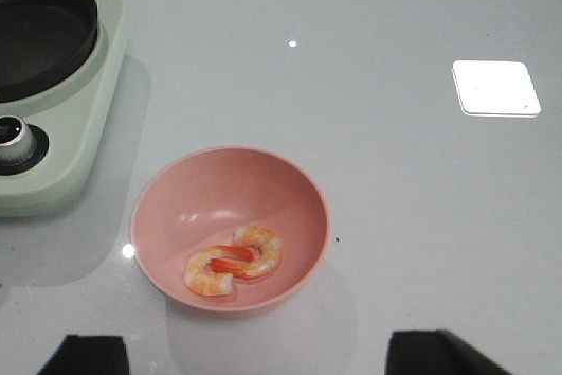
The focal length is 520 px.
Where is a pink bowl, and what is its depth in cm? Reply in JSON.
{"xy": [215, 190], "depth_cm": 40.4}
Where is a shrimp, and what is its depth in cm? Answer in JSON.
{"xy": [251, 236], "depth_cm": 40.1}
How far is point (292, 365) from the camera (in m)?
0.361
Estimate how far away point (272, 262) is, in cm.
38.9
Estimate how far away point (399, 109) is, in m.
0.497
